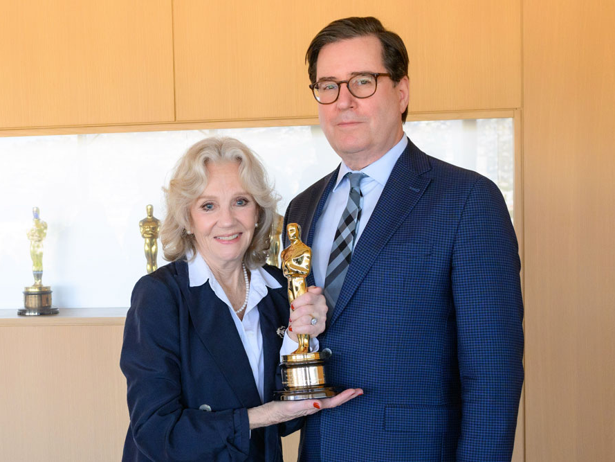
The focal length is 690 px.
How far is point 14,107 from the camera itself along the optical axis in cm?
321

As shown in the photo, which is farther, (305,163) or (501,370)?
(305,163)

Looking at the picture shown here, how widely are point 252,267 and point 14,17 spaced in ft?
7.06

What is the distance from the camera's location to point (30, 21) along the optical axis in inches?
125

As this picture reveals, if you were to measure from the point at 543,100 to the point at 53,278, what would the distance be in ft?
8.21

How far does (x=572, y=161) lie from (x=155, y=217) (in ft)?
6.40

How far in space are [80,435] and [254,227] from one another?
1929 millimetres

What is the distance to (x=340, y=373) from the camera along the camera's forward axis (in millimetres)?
1554

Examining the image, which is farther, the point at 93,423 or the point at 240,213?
the point at 93,423

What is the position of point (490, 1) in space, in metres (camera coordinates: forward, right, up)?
(2.90, 0.76, 0.95)

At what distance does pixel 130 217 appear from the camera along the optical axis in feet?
11.6

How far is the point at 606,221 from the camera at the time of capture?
2859 millimetres

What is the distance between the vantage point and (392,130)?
5.53 ft

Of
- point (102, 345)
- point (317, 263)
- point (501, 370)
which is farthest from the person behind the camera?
point (102, 345)

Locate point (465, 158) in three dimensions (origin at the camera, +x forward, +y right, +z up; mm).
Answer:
(3225, 730, 336)

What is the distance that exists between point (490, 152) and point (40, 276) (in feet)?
7.40

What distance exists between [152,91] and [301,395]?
6.79ft

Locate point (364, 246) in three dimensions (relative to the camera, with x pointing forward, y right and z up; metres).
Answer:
(1.55, 0.13, -0.03)

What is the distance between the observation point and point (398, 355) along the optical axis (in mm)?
1503

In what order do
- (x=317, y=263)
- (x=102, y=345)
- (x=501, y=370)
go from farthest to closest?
1. (x=102, y=345)
2. (x=317, y=263)
3. (x=501, y=370)

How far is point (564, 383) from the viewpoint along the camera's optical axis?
2.90 meters

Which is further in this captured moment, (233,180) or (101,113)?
(101,113)

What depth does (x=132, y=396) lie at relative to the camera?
152cm
